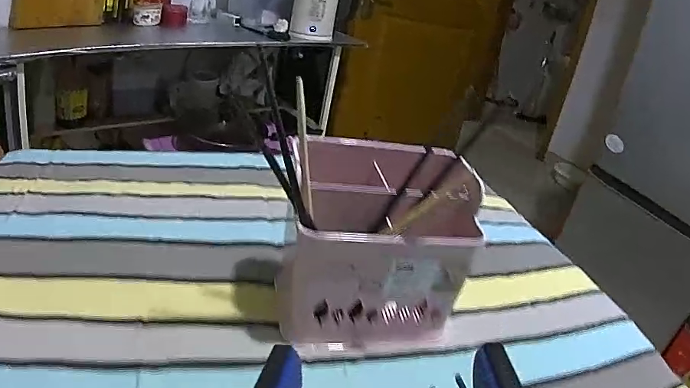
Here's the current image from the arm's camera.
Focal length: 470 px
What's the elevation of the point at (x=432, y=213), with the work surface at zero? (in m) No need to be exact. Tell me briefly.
It's 0.10 meters up.
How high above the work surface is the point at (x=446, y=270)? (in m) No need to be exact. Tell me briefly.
Its height is 0.07 meters.
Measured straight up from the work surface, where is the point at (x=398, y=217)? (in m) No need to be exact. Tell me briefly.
It's 0.09 meters up.
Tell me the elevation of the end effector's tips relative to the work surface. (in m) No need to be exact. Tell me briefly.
The tips are 0.18 meters up.
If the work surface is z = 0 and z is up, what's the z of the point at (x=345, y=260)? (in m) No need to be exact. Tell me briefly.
Its height is 0.08 meters.
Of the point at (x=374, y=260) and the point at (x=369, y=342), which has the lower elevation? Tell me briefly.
The point at (x=369, y=342) is lower.
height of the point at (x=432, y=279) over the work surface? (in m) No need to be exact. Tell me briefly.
Its height is 0.06 meters.
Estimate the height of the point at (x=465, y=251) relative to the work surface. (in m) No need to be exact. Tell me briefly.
It's 0.09 meters up.
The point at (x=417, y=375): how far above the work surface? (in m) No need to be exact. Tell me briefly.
Its height is 0.00 meters.
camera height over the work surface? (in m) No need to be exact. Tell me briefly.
It's 0.28 meters up.
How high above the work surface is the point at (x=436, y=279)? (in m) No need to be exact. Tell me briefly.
Its height is 0.06 meters.
